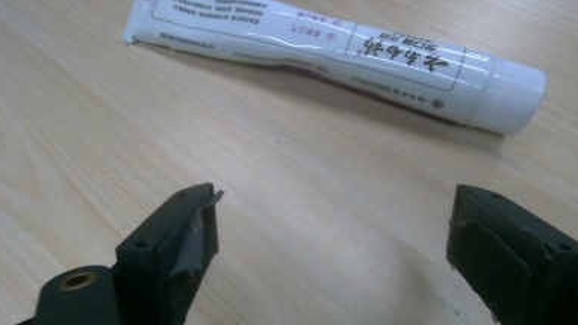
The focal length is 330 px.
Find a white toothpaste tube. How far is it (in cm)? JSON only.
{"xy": [448, 80], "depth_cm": 12.8}
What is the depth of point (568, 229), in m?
0.12
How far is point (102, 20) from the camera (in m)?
0.19
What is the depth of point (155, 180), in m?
0.14
